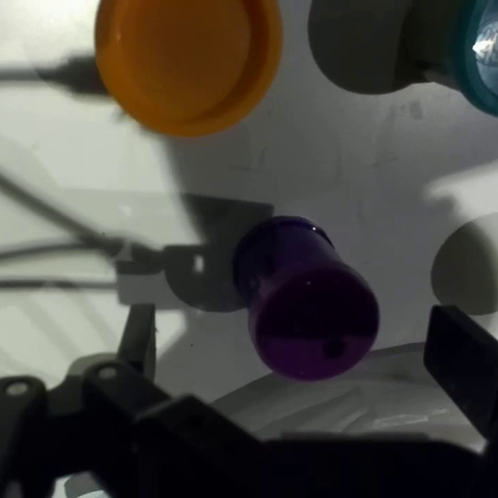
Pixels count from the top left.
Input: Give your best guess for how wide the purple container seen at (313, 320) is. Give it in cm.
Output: Probably around 4.1 centimetres.
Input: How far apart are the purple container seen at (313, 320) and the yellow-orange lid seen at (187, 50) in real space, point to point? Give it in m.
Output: Around 0.097 metres, point to point.
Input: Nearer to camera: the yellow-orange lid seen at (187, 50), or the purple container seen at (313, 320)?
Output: Going with the yellow-orange lid.
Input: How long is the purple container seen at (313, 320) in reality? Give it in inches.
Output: It comes to about 2.7 inches.
